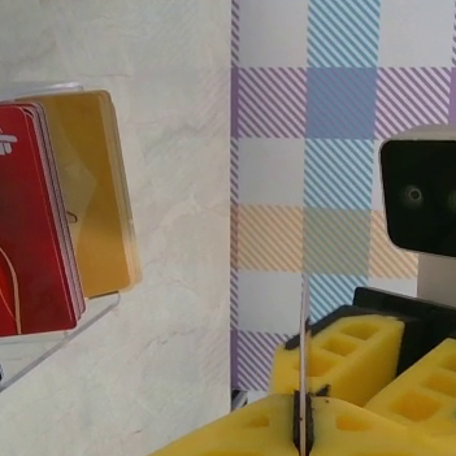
Which direction, right or left from the camera's perspective, does the tan-yellow credit card located at column 79, row 117 travel if someone pushes it directly away from the red credit card located at column 7, row 215?
A: left B: right
B
If the tan-yellow credit card located at column 79, row 117 were packed so it is in the same image column as the red credit card located at column 7, row 215, would that mean pushing it left?
A: no B: yes
B
